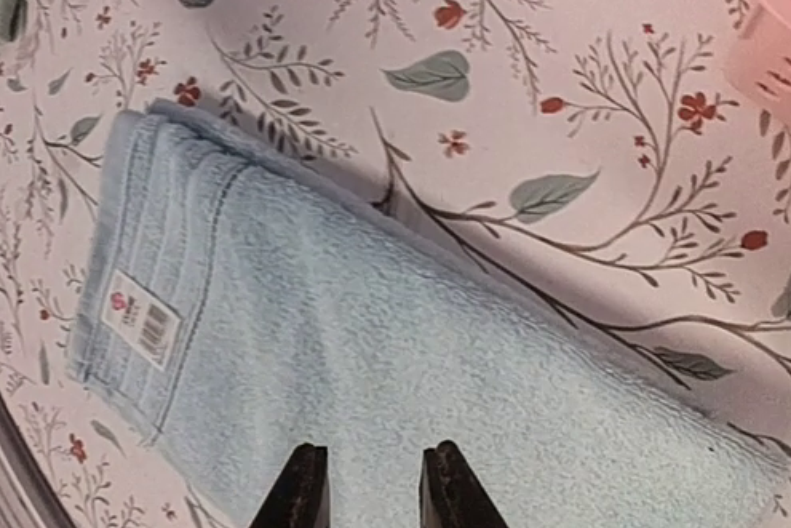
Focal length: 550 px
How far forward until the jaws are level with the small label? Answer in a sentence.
The remaining forward travel before the fingers are even with the small label is 12.1 centimetres.
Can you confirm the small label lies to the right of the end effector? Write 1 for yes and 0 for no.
0
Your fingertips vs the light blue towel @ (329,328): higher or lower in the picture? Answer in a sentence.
The fingertips are lower in the picture.
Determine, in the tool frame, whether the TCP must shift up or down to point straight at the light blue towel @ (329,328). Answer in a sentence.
To aim directly at the light blue towel @ (329,328), the end effector must shift, in its own frame, down.
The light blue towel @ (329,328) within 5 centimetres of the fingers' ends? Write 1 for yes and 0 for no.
0
